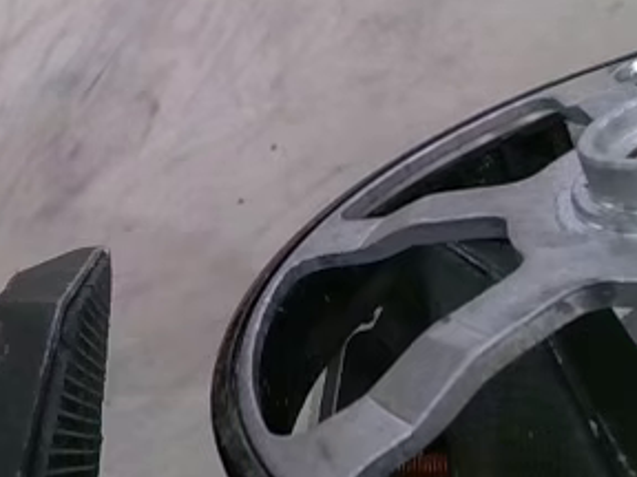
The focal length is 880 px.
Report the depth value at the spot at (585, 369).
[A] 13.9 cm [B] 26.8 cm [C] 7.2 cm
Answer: [C]
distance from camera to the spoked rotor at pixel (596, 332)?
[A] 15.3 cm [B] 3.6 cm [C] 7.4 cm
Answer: [C]
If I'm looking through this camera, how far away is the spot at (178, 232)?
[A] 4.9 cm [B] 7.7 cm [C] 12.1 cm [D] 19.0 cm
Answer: [D]
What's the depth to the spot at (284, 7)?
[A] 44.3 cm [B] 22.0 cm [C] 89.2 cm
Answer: [B]
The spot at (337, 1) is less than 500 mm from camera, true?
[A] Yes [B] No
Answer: [A]
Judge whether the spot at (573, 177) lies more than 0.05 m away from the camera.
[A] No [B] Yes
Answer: [B]
